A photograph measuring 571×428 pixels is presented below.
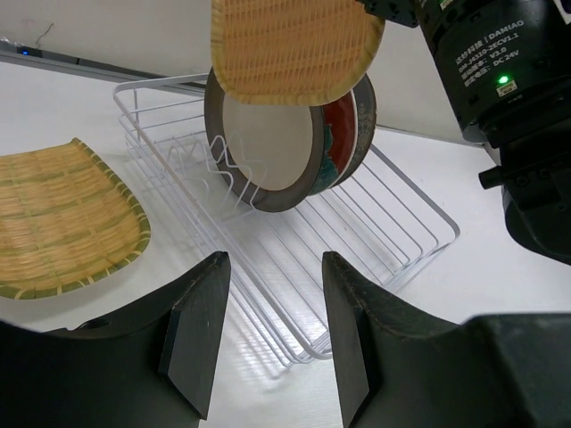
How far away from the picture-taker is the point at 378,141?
2.586ft

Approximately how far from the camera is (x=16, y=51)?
1.873 ft

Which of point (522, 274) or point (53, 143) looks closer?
point (53, 143)

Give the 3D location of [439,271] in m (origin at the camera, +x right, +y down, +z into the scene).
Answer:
(0.256, 0.089, 0.588)

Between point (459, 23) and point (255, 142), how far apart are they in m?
0.334

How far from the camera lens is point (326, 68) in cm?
29.5

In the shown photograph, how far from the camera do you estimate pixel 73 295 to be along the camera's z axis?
37.2cm

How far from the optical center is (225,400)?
359mm

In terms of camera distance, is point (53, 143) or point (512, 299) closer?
point (53, 143)

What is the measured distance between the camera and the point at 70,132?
0.505 m

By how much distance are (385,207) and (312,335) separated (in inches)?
12.18

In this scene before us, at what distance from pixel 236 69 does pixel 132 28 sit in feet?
1.173

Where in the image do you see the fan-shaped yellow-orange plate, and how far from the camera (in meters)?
[62, 218], 0.412 meters

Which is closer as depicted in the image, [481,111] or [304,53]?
[481,111]

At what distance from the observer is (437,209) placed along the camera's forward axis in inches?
20.39

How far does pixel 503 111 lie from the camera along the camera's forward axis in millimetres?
162

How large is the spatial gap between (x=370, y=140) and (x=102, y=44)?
19.24 inches

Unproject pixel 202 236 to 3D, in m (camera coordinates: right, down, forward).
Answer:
(-0.116, 0.024, 0.472)

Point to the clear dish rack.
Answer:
(397, 234)
